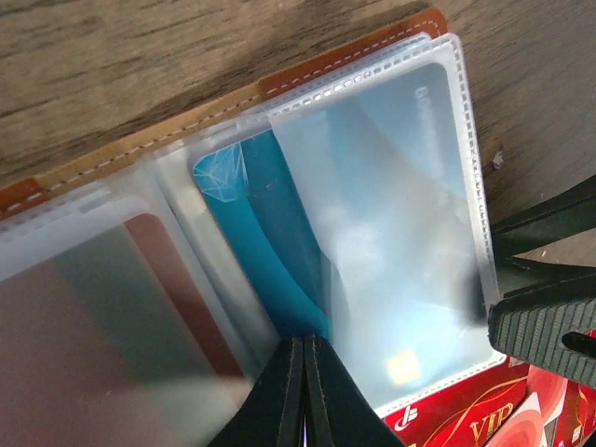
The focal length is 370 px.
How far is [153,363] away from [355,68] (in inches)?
3.04

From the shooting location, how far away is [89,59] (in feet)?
0.210

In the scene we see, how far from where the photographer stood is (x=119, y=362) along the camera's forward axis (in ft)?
0.233

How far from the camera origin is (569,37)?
13.0 cm

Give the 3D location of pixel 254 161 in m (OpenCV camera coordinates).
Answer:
(-0.010, -0.014, 0.077)

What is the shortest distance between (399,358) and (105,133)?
92mm

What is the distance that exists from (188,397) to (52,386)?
1.05 inches

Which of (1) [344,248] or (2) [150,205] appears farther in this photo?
(1) [344,248]

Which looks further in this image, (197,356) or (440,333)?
(440,333)

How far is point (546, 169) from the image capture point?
14.2cm

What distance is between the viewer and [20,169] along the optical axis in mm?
63

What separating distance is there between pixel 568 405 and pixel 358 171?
0.706 ft

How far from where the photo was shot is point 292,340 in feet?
0.292

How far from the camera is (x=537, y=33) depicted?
12.1cm

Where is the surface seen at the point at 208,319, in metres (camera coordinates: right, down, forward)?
(-0.020, 0.020, 0.079)

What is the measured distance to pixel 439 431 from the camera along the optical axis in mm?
140

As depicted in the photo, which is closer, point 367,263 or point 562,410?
point 367,263

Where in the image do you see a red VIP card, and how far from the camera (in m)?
[456,410], 0.143 m

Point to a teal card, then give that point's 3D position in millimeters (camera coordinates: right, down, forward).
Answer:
(265, 242), at (-8, 4, 81)
